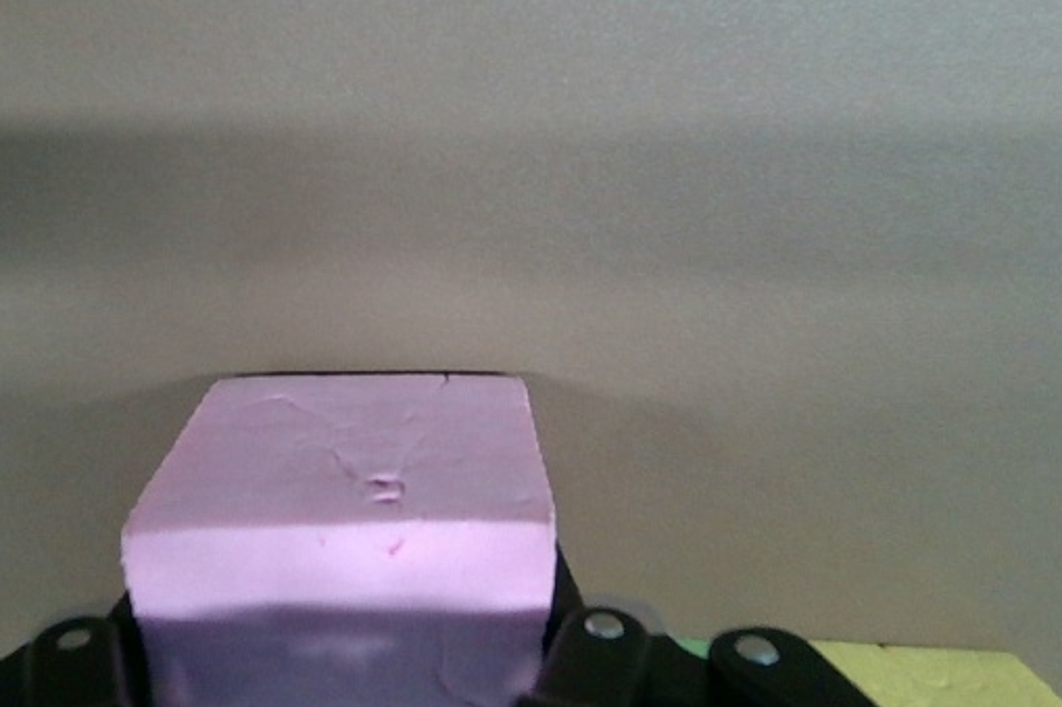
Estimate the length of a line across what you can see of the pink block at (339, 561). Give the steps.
Actual size ≈ 6.1 cm
Endpoints: (124, 561), (553, 561)
Apparent size = 553 − 124 = 429 px
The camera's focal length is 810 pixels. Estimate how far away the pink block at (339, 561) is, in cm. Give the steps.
Depth = focal length × actual size / apparent size = 810 × 6.1 / 429 = 11.5 cm
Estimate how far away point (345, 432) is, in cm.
14.0
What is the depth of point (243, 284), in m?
0.17
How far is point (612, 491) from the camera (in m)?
0.18
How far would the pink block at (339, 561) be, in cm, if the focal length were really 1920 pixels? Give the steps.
Depth = focal length × actual size / apparent size = 1920 × 6.1 / 429 = 27.3 cm
